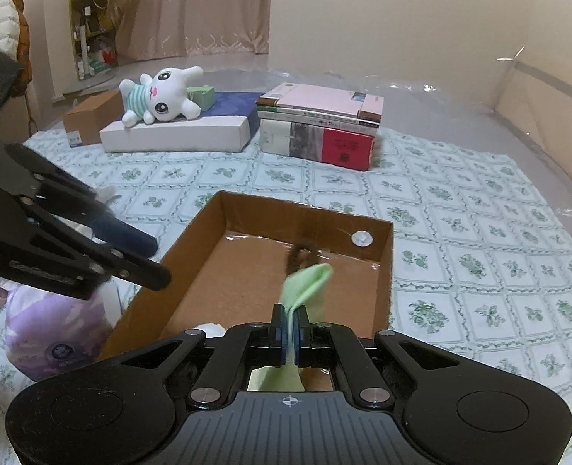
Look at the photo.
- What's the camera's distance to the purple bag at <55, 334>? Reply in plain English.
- It's 0.189 metres away.
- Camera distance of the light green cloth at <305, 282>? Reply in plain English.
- 0.128 metres, roughly.
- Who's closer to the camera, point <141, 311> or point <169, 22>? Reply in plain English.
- Point <141, 311> is the nearer one.
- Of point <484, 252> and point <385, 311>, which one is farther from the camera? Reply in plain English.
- Point <484, 252>.
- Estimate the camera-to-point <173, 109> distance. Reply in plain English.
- Maybe 0.525 metres.
